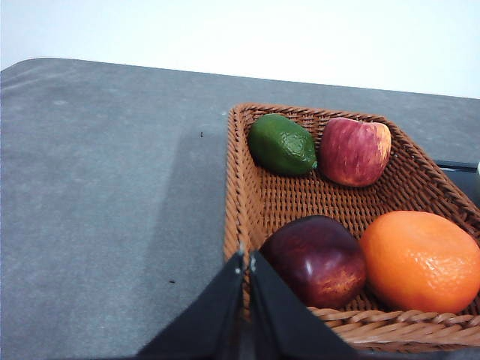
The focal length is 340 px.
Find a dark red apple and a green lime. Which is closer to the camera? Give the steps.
Dark red apple: at (313, 253), depth ≈ 20.0 cm
Green lime: at (280, 145), depth ≈ 34.9 cm
Compare the depths: 20.0 < 34.9
Answer: dark red apple
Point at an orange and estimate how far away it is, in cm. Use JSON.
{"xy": [422, 259], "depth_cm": 20.8}
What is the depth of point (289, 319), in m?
0.08
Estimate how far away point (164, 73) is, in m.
0.67
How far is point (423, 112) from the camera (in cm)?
64.8
